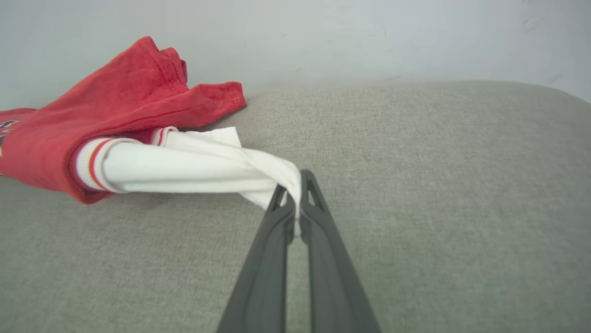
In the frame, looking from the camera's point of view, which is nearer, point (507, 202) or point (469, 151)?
point (507, 202)

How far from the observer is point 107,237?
0.520 feet

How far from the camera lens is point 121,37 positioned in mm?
384

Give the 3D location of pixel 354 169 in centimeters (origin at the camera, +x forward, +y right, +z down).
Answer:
(17.9, 4.8, 0.5)

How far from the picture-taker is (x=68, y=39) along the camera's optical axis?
38.5 cm

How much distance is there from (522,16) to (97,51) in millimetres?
738

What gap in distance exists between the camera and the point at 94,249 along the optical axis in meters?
0.15

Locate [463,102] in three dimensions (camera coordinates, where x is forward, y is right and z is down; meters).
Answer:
(0.227, 0.174, -0.062)

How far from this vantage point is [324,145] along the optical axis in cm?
19.7

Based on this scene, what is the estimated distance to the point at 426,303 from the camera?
0.402 ft

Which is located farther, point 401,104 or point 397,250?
point 401,104

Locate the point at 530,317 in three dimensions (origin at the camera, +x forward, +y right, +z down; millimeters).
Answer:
(114, 132, 86)

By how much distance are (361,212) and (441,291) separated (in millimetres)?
63

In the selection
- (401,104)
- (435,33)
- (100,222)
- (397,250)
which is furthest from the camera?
(435,33)

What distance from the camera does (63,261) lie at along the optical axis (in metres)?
0.15

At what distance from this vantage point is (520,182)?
165mm

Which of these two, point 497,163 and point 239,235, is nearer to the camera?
point 239,235

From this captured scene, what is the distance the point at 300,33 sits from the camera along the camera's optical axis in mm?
373

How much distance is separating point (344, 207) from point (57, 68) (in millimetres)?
630

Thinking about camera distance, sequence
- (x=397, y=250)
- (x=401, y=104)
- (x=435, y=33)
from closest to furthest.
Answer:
(x=397, y=250) → (x=401, y=104) → (x=435, y=33)

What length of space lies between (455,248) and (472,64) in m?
0.42

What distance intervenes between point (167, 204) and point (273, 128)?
0.11 m

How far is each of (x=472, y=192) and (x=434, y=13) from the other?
32.2cm
